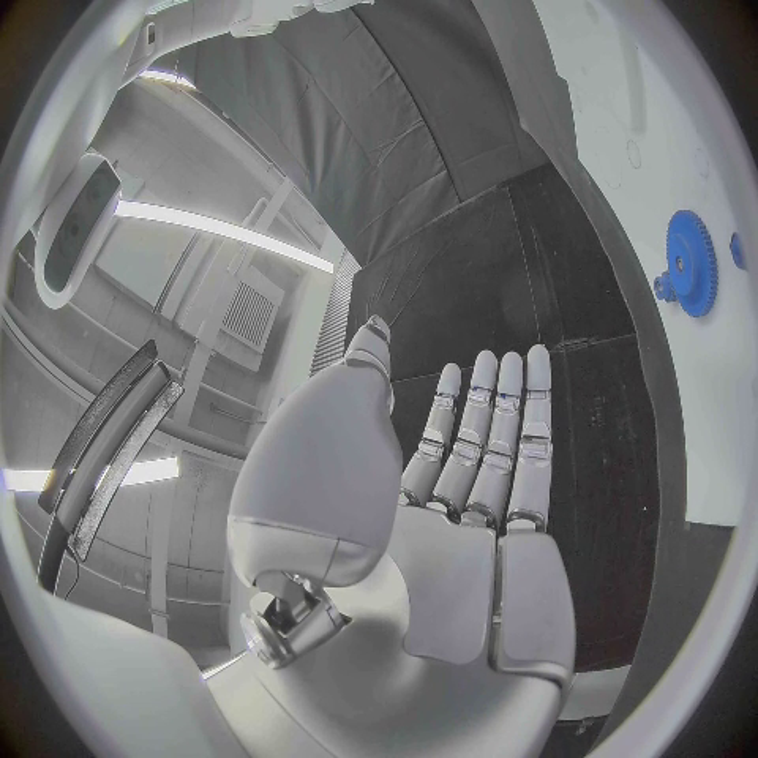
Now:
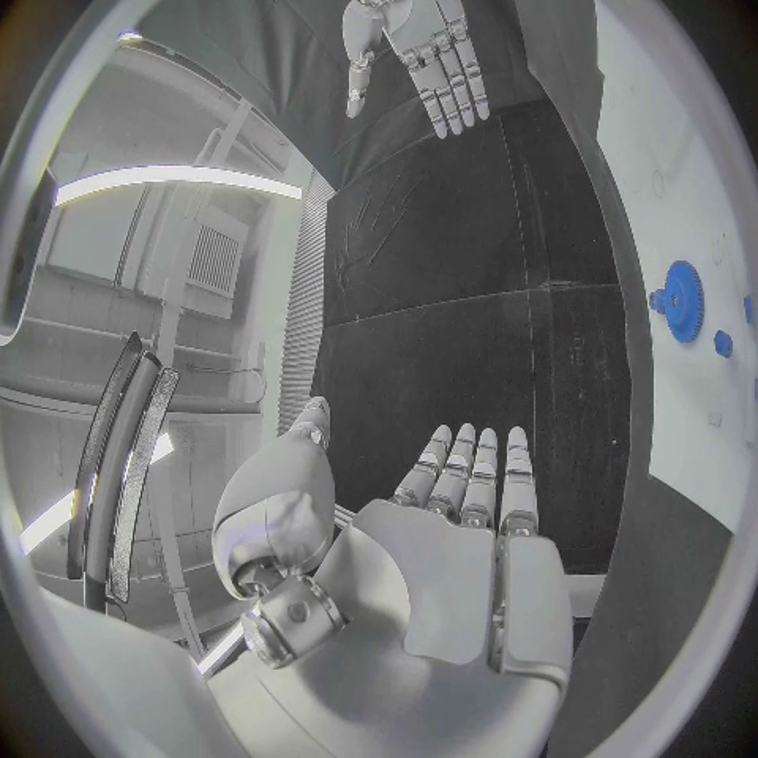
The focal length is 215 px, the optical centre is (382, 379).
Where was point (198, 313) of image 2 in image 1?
[228, 359]
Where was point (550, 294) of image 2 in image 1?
[565, 354]
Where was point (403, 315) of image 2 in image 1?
[415, 383]
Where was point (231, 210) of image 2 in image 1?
[270, 274]
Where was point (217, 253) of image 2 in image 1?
[252, 309]
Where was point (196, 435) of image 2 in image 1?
[207, 473]
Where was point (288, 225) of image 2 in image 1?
[319, 295]
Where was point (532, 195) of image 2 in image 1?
[542, 256]
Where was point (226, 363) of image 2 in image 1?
[248, 413]
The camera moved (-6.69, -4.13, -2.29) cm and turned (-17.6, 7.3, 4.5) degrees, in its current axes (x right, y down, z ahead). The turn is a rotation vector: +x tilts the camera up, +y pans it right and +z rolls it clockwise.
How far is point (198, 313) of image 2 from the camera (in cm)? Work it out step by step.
In image 1: (228, 359)
Lens distortion: too large to triangulate
Estimated depth: about 139.0 cm
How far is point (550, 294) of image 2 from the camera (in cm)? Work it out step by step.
In image 1: (565, 354)
Lens distortion: too large to triangulate
Estimated depth: about 53.7 cm
